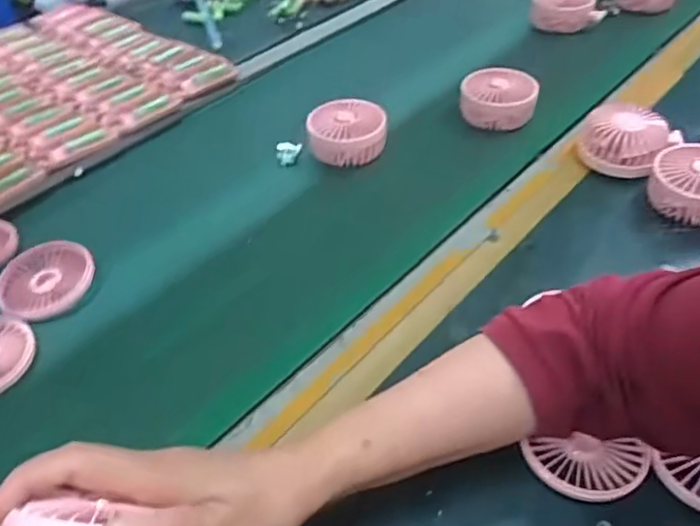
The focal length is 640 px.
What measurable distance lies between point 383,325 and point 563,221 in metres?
0.214

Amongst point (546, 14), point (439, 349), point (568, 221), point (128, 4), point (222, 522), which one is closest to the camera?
point (222, 522)

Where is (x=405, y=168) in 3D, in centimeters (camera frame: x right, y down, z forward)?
(6.3, -10.8, 72.8)

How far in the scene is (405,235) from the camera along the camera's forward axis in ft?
2.276

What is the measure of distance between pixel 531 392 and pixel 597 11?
2.338 feet

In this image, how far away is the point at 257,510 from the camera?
0.307 m

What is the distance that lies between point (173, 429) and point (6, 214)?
0.298m

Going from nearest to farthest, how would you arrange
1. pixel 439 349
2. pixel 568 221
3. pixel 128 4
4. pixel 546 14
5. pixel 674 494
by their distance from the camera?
pixel 674 494 → pixel 439 349 → pixel 568 221 → pixel 546 14 → pixel 128 4

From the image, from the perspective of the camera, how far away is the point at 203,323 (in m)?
0.626

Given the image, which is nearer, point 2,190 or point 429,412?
point 429,412

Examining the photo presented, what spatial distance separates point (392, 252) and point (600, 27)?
0.498 m

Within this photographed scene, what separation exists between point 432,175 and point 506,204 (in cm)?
12.6

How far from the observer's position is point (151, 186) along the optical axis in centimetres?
71.3

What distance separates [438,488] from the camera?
17.12 inches

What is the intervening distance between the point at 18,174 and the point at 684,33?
0.863m

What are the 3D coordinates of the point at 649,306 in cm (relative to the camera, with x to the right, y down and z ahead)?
(17.0, 2.5, 35.8)

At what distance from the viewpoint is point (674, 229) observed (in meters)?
0.611

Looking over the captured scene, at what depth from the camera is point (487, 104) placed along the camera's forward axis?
2.364 feet

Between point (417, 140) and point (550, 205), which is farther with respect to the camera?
point (417, 140)

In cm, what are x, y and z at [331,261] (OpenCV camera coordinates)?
(-1.9, -0.2, 67.2)

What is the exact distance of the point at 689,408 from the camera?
0.342 meters

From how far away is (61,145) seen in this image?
73.8 centimetres
